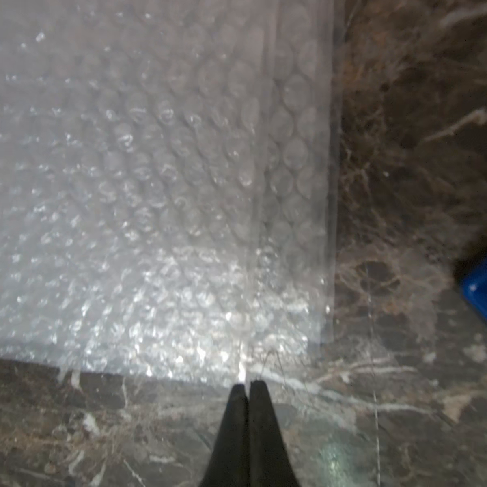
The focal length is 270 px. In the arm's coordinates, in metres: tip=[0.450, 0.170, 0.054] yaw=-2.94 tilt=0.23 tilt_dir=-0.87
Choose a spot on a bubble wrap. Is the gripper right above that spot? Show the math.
Bubble wrap: pixel (64, 132)
Going straight down, the gripper lands at: (259, 334)
Offset right in the image ≈ -0.080 m
Offset up in the image ≈ 0.085 m
Image right, in the arm's axes = (cos(yaw), sin(yaw)) = (cos(-2.94), sin(-2.94)) = (-0.980, -0.200)
Image up, in the arm's axes = (-sin(yaw), cos(yaw)) = (0.200, -0.980)
Move = offset right · image right + offset up · image up = -0.080 · (-0.980, -0.200) + 0.085 · (0.200, -0.980) = (0.095, -0.067) m
Goal = tip + move = (0.450, 0.170) + (0.095, -0.067) = (0.545, 0.103) m
Length of the move = √(0.095² + (-0.067)²) = 0.116 m
Lined up (within 0.02 m)? 0.116 ≥ 0.02, so no
